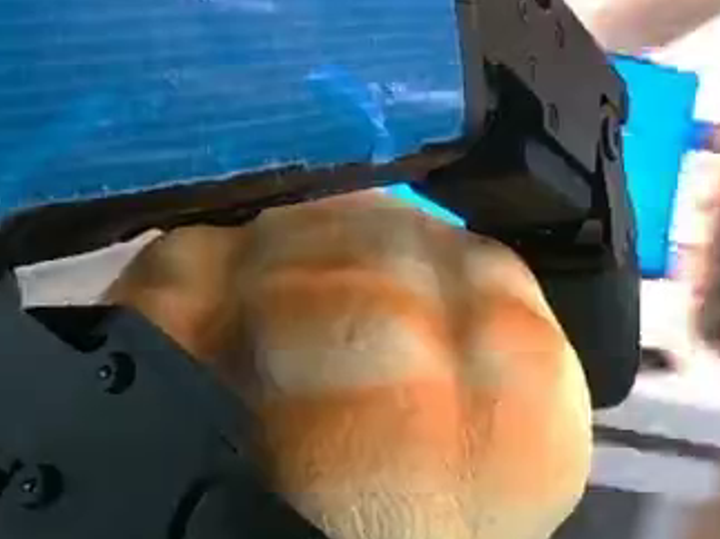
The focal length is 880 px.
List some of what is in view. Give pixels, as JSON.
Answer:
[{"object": "roll", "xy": [386, 390]}]

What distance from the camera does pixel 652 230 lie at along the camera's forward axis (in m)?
1.339

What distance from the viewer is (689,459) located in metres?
1.144

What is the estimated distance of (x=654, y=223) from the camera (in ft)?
4.388

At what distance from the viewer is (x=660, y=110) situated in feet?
4.384
